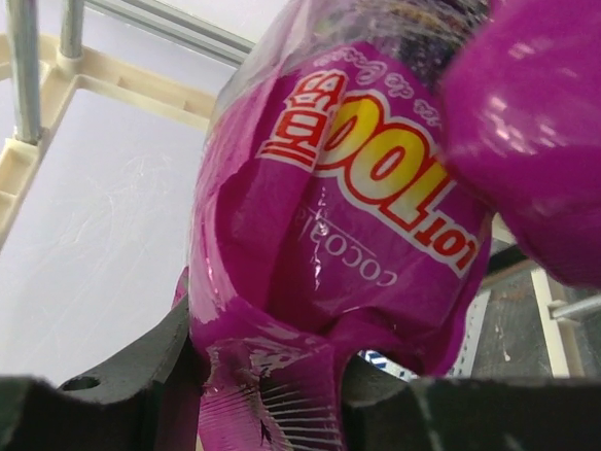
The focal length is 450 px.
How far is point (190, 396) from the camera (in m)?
0.100
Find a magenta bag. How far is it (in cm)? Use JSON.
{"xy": [342, 232], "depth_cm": 7.9}
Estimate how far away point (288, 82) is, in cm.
8.2
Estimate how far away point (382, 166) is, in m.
0.079
